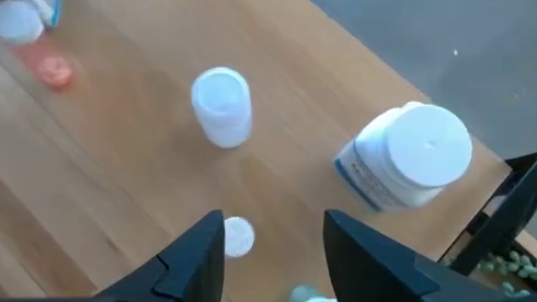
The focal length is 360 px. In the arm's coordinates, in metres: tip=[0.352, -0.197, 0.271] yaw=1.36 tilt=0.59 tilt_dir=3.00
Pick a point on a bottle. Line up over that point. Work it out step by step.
Bottle: at (220, 93)
Going straight down, the gripper lands at: (271, 236)
Gap right in the picture ~ -0.028 m
Gap up in the picture ~ 0.072 m
Picture right, in the arm's axes = (cos(yaw), sin(yaw)) = (cos(1.36), sin(1.36)) = (0.209, 0.978)
Picture up, in the arm's axes = (-sin(yaw), cos(yaw)) = (-0.978, 0.209)
Move = gap right * picture right + gap up * picture up = -0.028 * (0.209, 0.978) + 0.072 * (-0.978, 0.209) = (-0.076, -0.012) m
New position = tip + move = (0.352, -0.197) + (-0.076, -0.012) = (0.276, -0.209) m
Distance to move = sqrt((-0.076)**2 + (-0.012)**2) = 0.077 m
Lined up before the move (within 0.02 m)? 0.077 >= 0.02, so no
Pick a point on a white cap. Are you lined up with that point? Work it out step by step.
White cap: at (427, 137)
Going straight down, the gripper lands at: (271, 236)
Gap right in the picture ~ 0.069 m
Gap up in the picture ~ 0.041 m
Picture right, in the arm's axes = (cos(yaw), sin(yaw)) = (cos(1.36), sin(1.36)) = (0.209, 0.978)
Picture up, in the arm's axes = (-sin(yaw), cos(yaw)) = (-0.978, 0.209)
Move = gap right * picture right + gap up * picture up = 0.069 * (0.209, 0.978) + 0.041 * (-0.978, 0.209) = (-0.026, 0.076) m
New position = tip + move = (0.352, -0.197) + (-0.026, 0.076) = (0.326, -0.121) m
Distance to move = sqrt((-0.026)**2 + 0.076**2) = 0.080 m
Lined up (within 0.02 m)? 0.080 >= 0.02, so no
